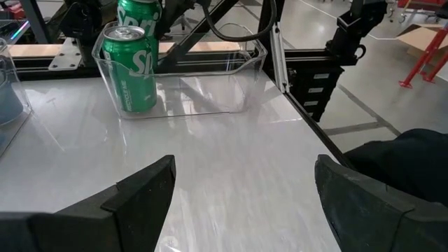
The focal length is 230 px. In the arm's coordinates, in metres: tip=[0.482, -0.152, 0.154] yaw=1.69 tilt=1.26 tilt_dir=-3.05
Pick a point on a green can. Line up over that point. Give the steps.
Green can: at (127, 48)
Where the gripper would land: below the image
Gap right in the image ~ -0.138 m
Gap up in the image ~ 0.222 m
Image right, in the arm's axes = (cos(yaw), sin(yaw)) = (cos(1.69), sin(1.69)) = (-0.119, 0.993)
Image up, in the arm's axes = (-sin(yaw), cos(yaw)) = (-0.993, -0.119)
Move = gap right * image right + gap up * image up = -0.138 * (-0.119, 0.993) + 0.222 * (-0.993, -0.119) = (-0.204, -0.163) m
Goal = tip + move = (0.482, -0.152) + (-0.204, -0.163) = (0.278, -0.315) m
Distance to move = sqrt((-0.204)**2 + (-0.163)**2) = 0.261 m
Lined up before moving (within 0.02 m)? 0.261 >= 0.02, so no
